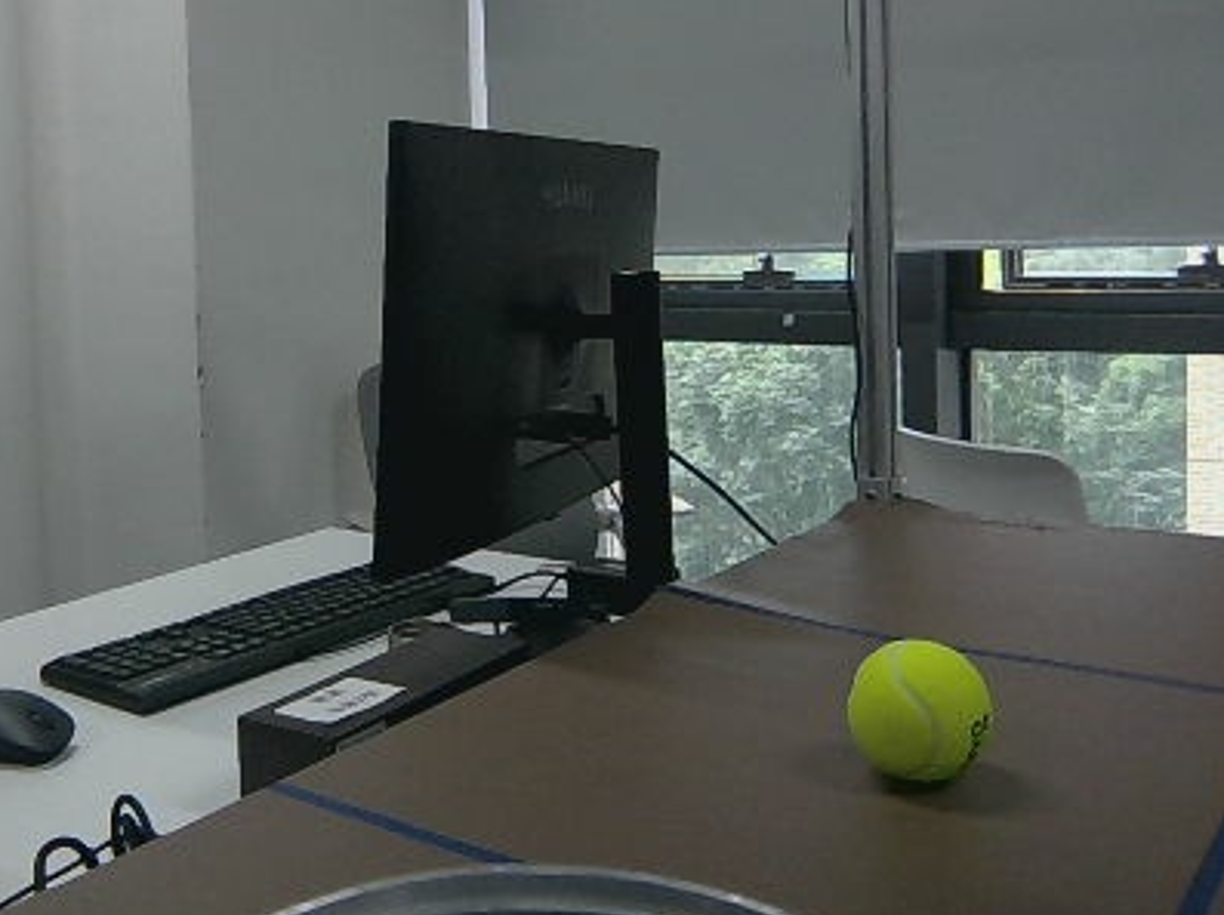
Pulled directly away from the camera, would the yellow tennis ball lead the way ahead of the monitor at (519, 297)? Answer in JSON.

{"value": "no"}

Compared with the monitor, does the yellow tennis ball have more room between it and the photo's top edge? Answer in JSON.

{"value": "yes"}

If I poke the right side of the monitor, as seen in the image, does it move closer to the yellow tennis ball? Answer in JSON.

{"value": "no"}

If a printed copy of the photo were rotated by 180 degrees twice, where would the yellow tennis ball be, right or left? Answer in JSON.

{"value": "right"}

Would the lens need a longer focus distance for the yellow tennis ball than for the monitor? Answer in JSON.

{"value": "no"}

